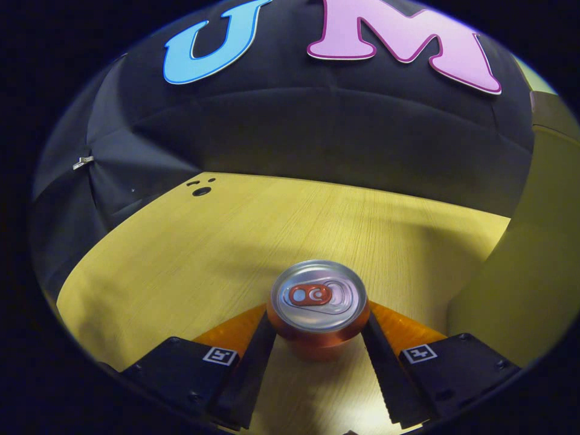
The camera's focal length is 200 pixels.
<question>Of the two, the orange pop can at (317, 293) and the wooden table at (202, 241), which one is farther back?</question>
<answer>The wooden table</answer>
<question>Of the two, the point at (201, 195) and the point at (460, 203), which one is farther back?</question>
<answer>The point at (201, 195)</answer>
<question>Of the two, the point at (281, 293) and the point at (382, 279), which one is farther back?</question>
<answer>The point at (382, 279)</answer>
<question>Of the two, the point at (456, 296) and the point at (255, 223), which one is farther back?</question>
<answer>The point at (255, 223)</answer>
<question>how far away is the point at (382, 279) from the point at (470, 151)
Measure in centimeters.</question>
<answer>34.1 centimetres</answer>
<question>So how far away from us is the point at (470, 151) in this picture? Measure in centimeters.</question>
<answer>23.6 centimetres</answer>
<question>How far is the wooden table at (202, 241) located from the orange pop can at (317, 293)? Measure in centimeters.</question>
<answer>28.5 centimetres</answer>
